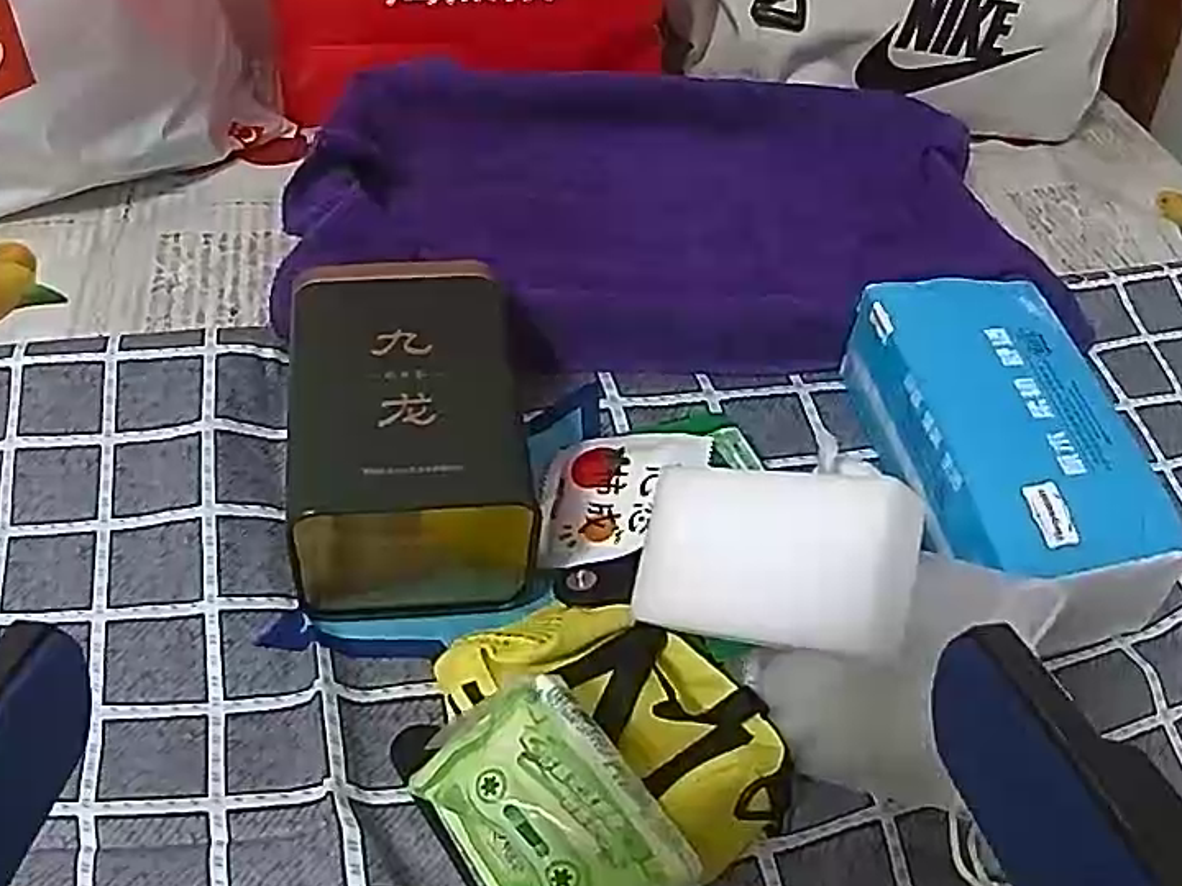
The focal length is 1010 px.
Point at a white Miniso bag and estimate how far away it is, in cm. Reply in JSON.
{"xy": [5, 30], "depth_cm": 41.6}
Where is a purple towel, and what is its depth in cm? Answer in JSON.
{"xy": [654, 222], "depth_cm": 51.9}
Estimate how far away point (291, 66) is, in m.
0.57
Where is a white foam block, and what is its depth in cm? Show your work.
Position in the image: (754, 555)
Opposite edges: (768, 645), (788, 471)
Size in the image = √((788 - 768)² + (645 - 471)²) = 175 px
Actual size ≈ 5.1 cm
Distance from the camera = focal length · actual size / size in the image = 1010 · 5.1 / 175 = 29.4 cm
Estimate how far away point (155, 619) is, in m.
0.34
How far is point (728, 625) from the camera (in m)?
0.28
